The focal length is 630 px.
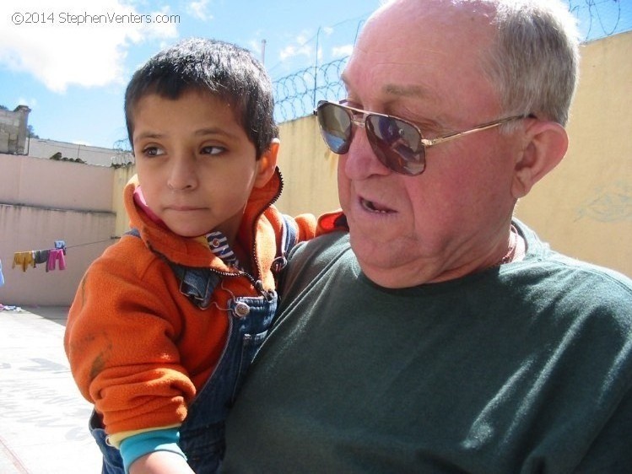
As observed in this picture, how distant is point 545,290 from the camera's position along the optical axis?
1.34m

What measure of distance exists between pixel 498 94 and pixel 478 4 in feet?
0.63

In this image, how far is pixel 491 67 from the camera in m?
1.31

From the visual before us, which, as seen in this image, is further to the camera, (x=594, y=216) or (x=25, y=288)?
(x=25, y=288)

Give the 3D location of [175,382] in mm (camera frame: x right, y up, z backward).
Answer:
(-319, -329, -1425)

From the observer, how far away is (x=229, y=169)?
1720mm

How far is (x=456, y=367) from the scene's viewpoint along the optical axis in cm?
128

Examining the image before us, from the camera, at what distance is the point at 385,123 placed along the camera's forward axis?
4.50 feet

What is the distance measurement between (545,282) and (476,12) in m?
0.59

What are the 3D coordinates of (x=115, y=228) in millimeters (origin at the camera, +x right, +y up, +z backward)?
(-6183, 273, -19410)

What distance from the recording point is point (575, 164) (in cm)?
514

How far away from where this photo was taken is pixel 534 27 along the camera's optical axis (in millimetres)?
1362

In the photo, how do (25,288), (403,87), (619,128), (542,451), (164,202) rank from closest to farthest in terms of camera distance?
(542,451) → (403,87) → (164,202) → (619,128) → (25,288)

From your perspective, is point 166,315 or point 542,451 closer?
point 542,451

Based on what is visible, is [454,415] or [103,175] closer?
[454,415]

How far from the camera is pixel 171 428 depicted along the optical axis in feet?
4.61

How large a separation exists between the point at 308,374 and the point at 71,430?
4746 mm

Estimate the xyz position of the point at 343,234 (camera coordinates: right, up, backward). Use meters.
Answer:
(0.09, 0.01, -1.96)

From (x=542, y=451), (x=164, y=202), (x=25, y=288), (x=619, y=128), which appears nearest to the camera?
(x=542, y=451)

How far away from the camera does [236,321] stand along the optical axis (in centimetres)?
164

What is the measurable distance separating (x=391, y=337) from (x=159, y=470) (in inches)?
22.3

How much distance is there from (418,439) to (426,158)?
0.58 m

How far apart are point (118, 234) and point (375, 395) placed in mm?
18936
